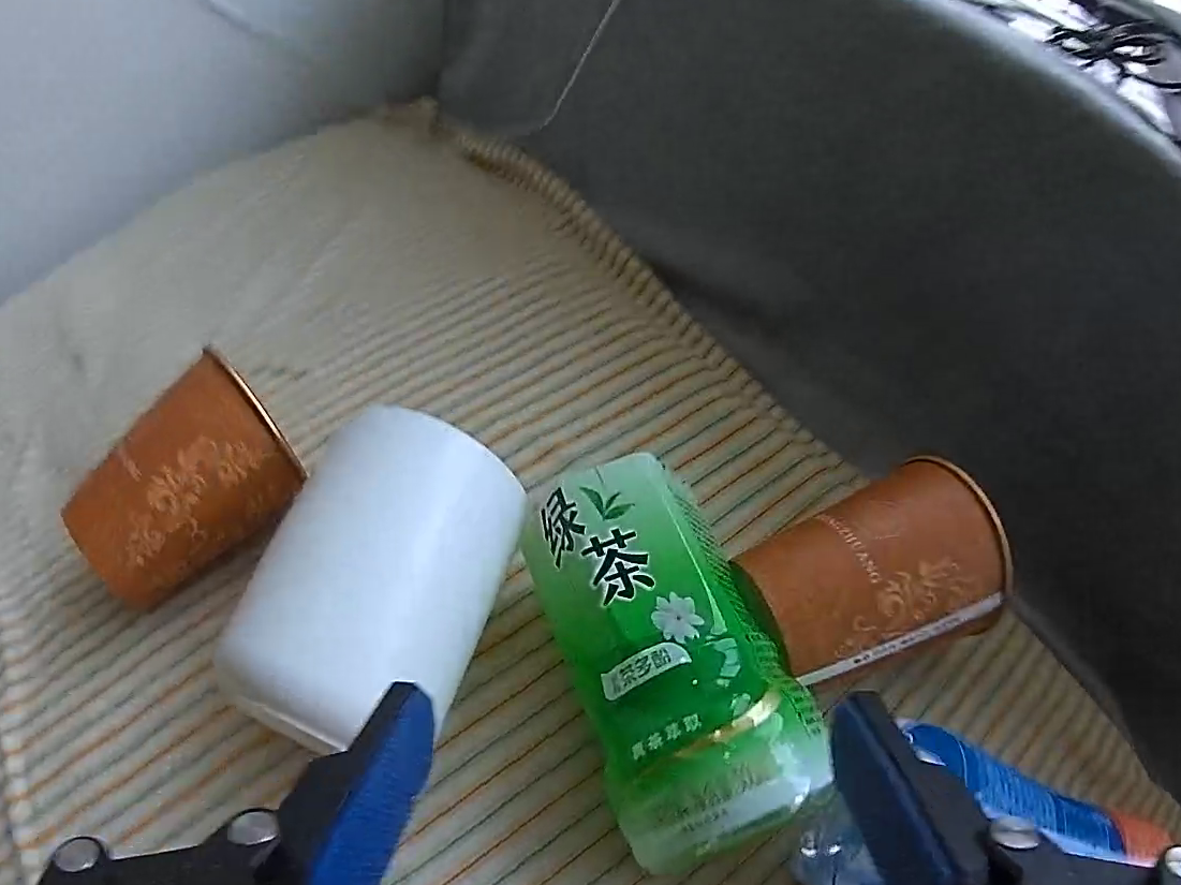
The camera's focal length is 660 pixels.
To bring the green bottle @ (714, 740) to the orange paper cup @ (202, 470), is the motion to the right or to the left in the image?
Answer: left
Compared to the orange paper cup, which way vertically is the green bottle in the image, down or up?
Answer: down
Would the robot find the green bottle narrow enough for its fingers, which open to 70 mm?
Answer: Yep
